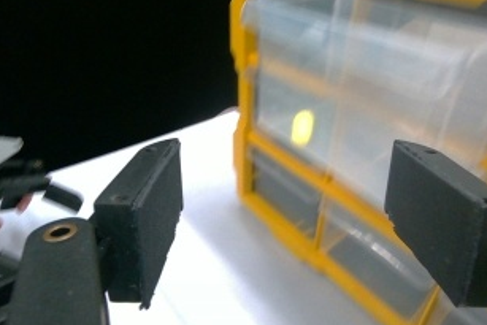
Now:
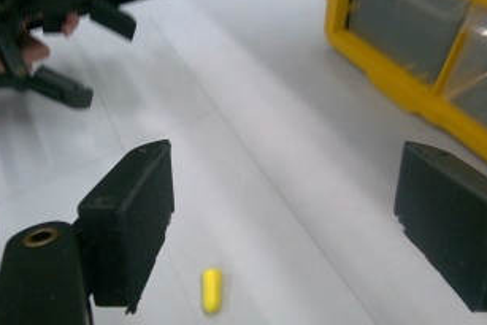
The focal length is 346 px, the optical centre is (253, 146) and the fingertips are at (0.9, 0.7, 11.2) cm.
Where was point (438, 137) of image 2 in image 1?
[321, 281]
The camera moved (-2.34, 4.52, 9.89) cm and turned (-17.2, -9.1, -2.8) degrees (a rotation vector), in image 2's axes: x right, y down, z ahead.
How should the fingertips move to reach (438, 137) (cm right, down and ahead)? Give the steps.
Same point in image 1: (321, 281)
Lens distortion: small
Without the rotation = (321, 281) rotated by (17.2, 9.1, 2.8) degrees = (370, 178)
Parallax in x = 370 - 438 = -68 px
Pixels from centre = 370 - 253 = 117 px
Depth = (focal length · move right - pixels from centre · move ahead) / parallax = (346 · (-2.34) - 117 · 9.89) / (-68) = (-809.64 - 1157.13) / (-68) = -1966.77 / (-68) = 28.9 cm
Right of the camera ≈ 15.6 cm
Down from the camera ≈ -0.8 cm
Offset = (right, down, depth) - fingertips = (15.6, -0.8, 28.9) - (0.9, 0.7, 11.2) = (14.7, -1.5, 17.7) cm
Between the fingers? no
